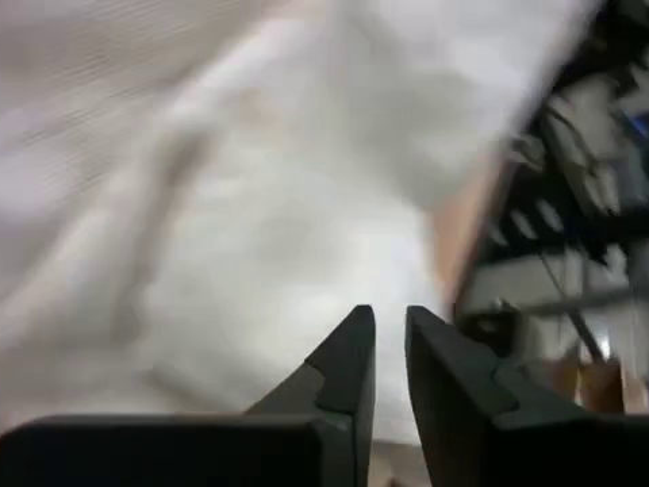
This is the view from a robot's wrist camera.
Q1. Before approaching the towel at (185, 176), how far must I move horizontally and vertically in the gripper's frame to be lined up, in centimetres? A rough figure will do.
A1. 7 cm left, 3 cm up

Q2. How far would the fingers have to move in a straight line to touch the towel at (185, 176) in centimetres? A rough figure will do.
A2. 9 cm

